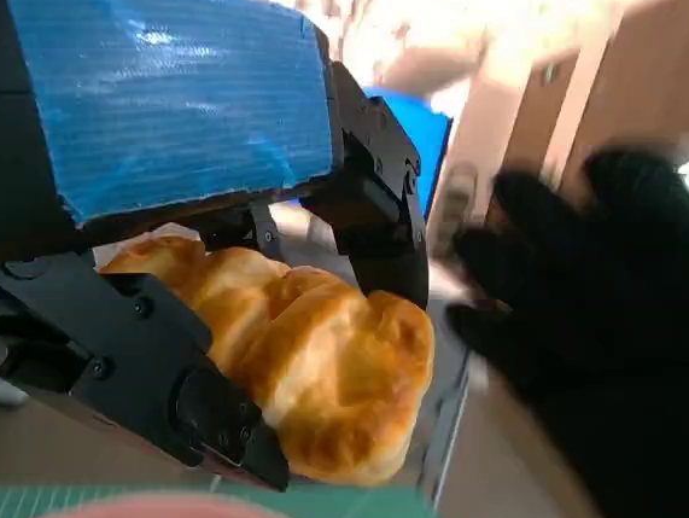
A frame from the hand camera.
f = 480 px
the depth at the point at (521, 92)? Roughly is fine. Approximately 14 ft.
